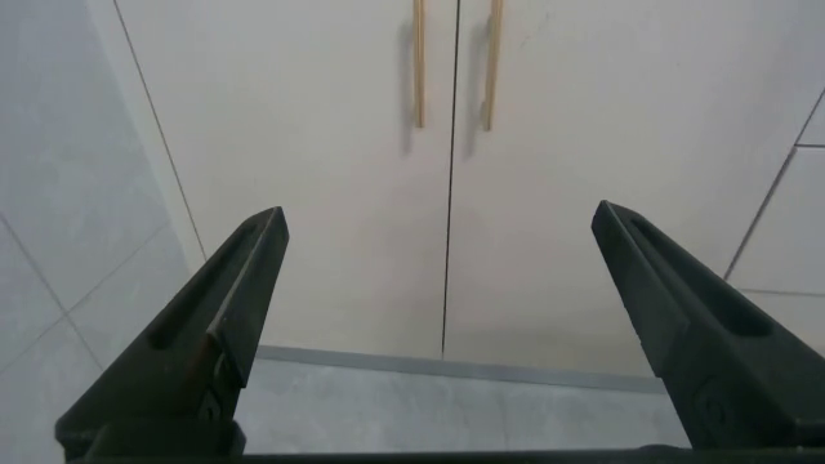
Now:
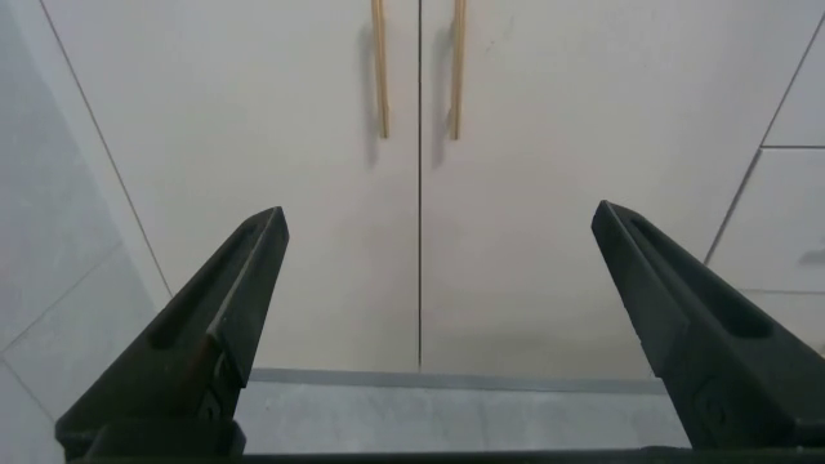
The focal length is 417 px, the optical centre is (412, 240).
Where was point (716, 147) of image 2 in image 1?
[747, 145]
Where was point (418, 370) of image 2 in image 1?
[441, 357]
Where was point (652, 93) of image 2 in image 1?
[684, 90]
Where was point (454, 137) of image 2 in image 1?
[487, 128]
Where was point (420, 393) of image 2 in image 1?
[442, 382]
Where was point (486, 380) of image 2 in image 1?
[507, 372]
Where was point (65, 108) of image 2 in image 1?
[125, 94]
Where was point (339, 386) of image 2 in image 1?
[363, 370]
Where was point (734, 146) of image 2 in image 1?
[766, 144]
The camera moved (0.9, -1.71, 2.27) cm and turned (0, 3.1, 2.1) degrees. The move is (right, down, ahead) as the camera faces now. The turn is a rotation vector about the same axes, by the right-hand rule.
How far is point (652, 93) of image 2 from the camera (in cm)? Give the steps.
Match in image 1: (684, 90)
Lens distortion: small
With the camera's turn undone = (684, 90) rotated by (0, -3.1, -2.1) degrees = (648, 86)
Parallax in y = 86 - 93 = -7 px, too small to triangulate
Depth by eye ≈ 46.3 cm
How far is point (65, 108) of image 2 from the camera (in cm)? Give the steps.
Match in image 1: (125, 94)
Lens distortion: too large to triangulate
Depth by eye ≈ 49.5 cm
